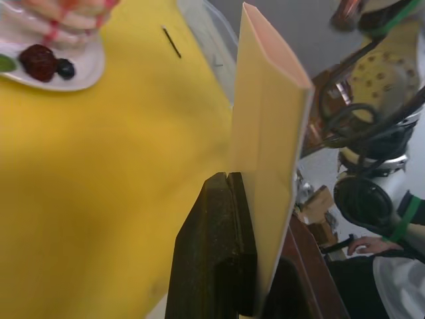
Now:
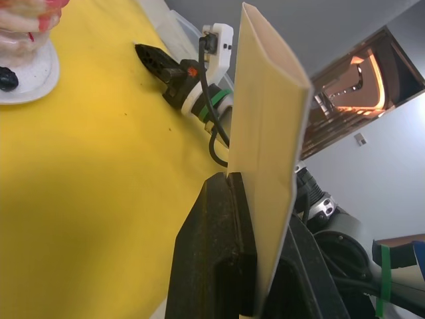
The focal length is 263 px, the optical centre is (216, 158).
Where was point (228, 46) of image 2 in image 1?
hidden
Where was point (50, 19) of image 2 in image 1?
[103, 17]
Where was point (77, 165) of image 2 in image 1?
[120, 146]
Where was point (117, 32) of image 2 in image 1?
[149, 20]
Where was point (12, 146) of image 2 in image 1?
[70, 128]
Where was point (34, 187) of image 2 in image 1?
[88, 165]
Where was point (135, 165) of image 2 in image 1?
[166, 149]
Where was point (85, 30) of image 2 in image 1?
[123, 19]
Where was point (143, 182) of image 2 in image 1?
[173, 164]
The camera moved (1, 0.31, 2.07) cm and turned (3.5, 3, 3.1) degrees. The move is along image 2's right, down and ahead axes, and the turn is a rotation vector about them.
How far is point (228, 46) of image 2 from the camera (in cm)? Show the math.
Match in image 1: hidden, so can't triangulate
Depth by eye ~ 30.7 cm
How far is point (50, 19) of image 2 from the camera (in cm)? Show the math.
Match in image 1: (103, 17)
Lens distortion: too large to triangulate
Depth by eye ~ 15.3 cm
